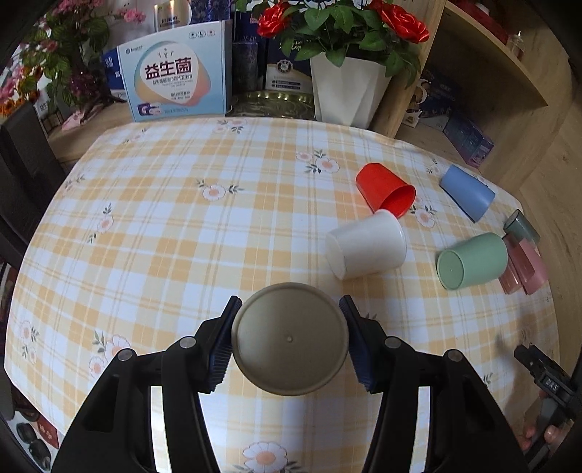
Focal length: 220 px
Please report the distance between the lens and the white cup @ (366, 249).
190 millimetres.
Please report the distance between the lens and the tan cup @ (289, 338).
84 millimetres.
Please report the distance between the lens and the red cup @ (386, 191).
234 millimetres.
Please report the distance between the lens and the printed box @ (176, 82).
347 millimetres.
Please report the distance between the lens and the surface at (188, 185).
270 millimetres.
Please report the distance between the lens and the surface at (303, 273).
223 millimetres.
